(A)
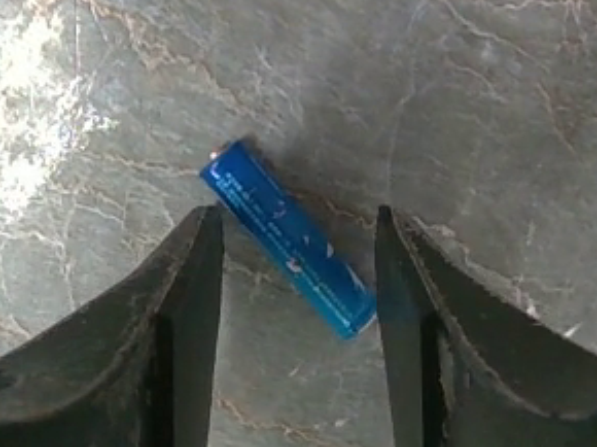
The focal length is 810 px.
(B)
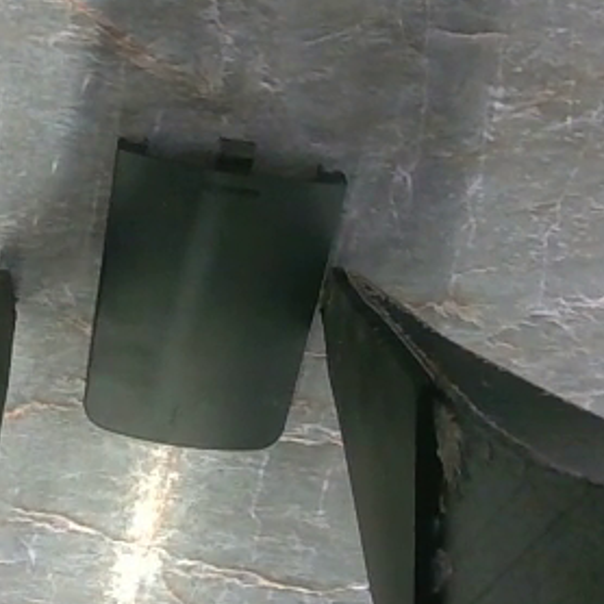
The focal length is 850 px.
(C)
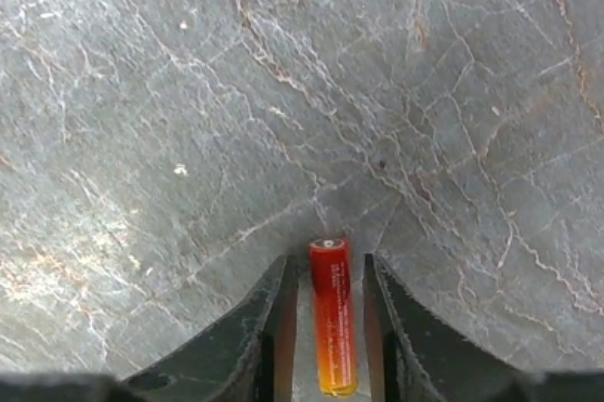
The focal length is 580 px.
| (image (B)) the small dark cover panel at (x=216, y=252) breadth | 0.038 metres. |
